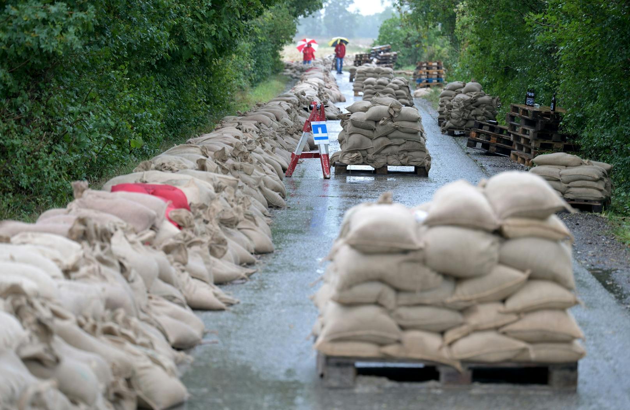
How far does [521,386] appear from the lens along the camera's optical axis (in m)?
9.05

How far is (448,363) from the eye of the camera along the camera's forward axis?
873cm

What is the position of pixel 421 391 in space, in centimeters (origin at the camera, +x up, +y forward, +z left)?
(-113, 886, -65)

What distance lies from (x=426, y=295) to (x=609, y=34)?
13.4 metres

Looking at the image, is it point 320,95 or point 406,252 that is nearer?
point 406,252

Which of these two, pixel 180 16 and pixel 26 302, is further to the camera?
pixel 180 16

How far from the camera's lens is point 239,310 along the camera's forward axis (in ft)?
38.8

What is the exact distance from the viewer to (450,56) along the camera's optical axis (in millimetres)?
70125

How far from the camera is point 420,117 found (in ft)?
79.8

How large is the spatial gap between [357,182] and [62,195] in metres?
8.88

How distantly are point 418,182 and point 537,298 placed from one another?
15376 millimetres

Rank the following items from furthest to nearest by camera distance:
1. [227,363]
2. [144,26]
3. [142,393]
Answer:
[144,26] → [227,363] → [142,393]

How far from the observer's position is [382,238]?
854 cm

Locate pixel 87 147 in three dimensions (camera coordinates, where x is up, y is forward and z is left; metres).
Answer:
(0.68, 17.25, 2.69)

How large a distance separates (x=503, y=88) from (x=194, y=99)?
9.85m

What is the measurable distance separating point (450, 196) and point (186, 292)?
10.5 ft

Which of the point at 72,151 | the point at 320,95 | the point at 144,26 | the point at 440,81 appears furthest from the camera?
the point at 440,81

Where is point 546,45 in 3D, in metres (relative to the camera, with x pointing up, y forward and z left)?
(3.31, 30.34, -4.82)

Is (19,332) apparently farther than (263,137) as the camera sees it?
No

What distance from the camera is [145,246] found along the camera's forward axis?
416 inches

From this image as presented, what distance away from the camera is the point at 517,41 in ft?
111

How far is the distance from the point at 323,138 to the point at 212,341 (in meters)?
13.8

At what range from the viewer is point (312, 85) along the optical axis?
49344mm
